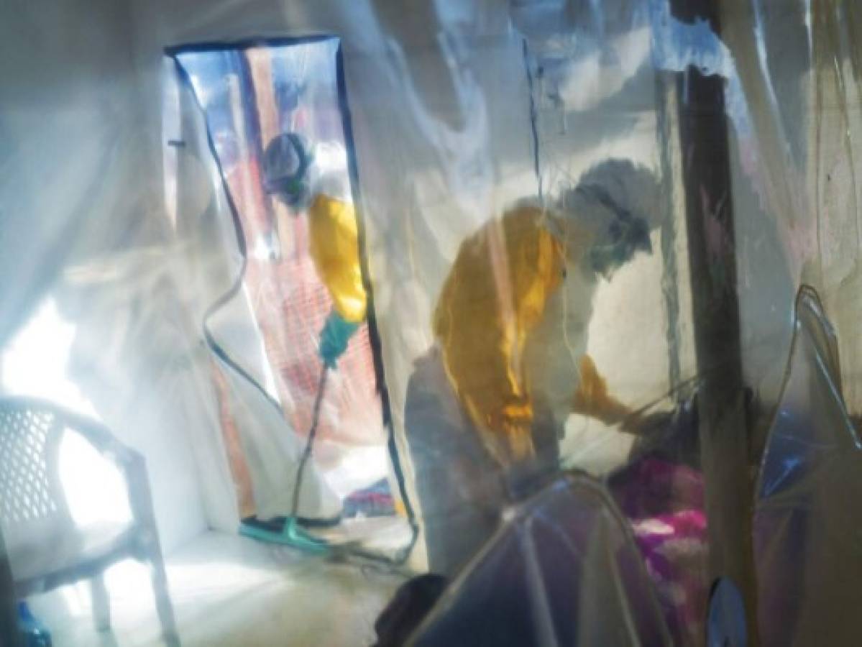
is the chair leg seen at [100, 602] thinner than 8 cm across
yep
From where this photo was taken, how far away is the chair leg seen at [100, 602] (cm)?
Around 462.5 cm.
